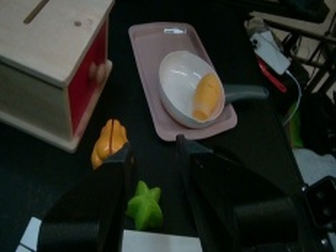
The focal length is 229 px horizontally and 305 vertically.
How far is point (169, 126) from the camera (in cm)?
34.5
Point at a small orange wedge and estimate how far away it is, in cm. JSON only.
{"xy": [108, 145], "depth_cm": 27.1}
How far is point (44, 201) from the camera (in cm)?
26.4
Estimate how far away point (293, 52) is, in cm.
95.0
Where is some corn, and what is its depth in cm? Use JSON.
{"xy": [210, 99], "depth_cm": 34.4}
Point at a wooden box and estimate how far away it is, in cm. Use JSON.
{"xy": [44, 42], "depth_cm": 23.4}
